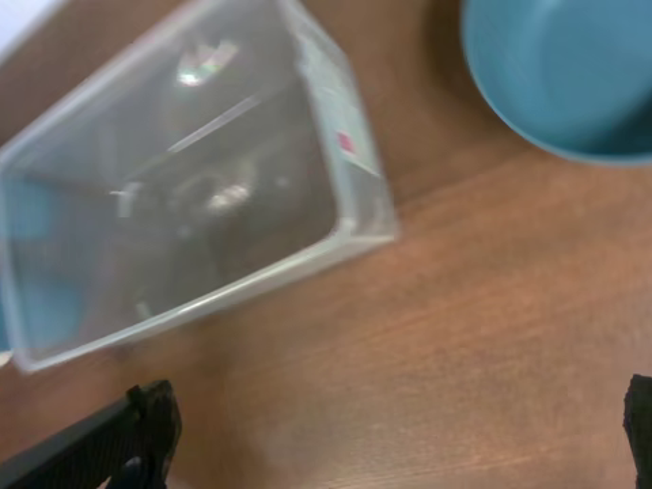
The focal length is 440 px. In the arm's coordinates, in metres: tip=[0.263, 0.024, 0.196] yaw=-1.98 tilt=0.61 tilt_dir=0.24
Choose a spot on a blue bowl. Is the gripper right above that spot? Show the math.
Blue bowl: at (628, 82)
Spot straight below the gripper: (516, 309)
Error right in the image ~ 0.066 m
Error up in the image ~ 0.139 m
Image right, in the arm's axes = (cos(yaw), sin(yaw)) = (cos(-1.98), sin(-1.98)) = (-0.398, -0.917)
Image up, in the arm's axes = (-sin(yaw), cos(yaw)) = (0.917, -0.398)
Move = error right * image right + error up * image up = 0.066 * (-0.398, -0.917) + 0.139 * (0.917, -0.398) = (0.101, -0.116) m
Target = tip + move = (0.263, 0.024) + (0.101, -0.116) = (0.364, -0.092) m
Distance to move = sqrt(0.101**2 + (-0.116)**2) = 0.154 m
Lined up (within 0.02 m)? 0.154 >= 0.02, so no
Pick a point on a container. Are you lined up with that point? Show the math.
Container: at (186, 189)
Spot straight below the gripper: (516, 309)
Error right in the image ~ -0.298 m
Error up in the image ~ 0.096 m
Image right, in the arm's axes = (cos(yaw), sin(yaw)) = (cos(-1.98), sin(-1.98)) = (-0.398, -0.917)
Image up, in the arm's axes = (-sin(yaw), cos(yaw)) = (0.917, -0.398)
Move = error right * image right + error up * image up = -0.298 * (-0.398, -0.917) + 0.096 * (0.917, -0.398) = (0.207, 0.235) m
Target = tip + move = (0.263, 0.024) + (0.207, 0.235) = (0.470, 0.259) m
Distance to move = sqrt(0.207**2 + 0.235**2) = 0.313 m
Lined up (within 0.02 m)? 0.313 >= 0.02, so no
